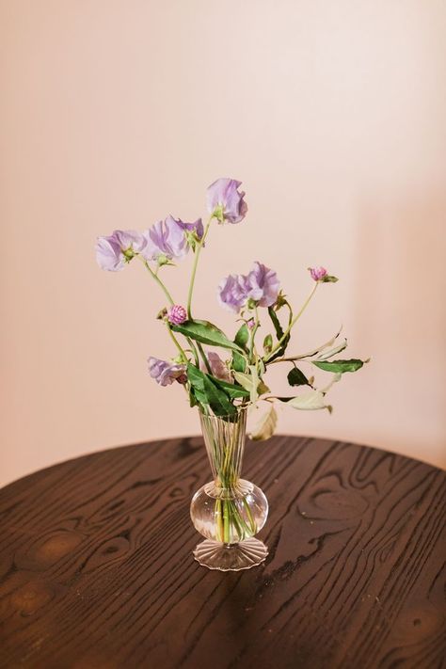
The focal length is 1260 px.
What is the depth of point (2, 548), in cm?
122.5
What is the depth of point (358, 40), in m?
1.560
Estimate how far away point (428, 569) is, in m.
1.160
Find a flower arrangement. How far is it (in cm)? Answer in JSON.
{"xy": [231, 371], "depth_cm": 113.9}
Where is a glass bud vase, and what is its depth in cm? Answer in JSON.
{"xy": [228, 501], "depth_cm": 117.1}
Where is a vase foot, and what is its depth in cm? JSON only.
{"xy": [230, 554], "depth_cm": 118.8}
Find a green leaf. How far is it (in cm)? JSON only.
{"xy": [205, 334], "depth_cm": 111.5}
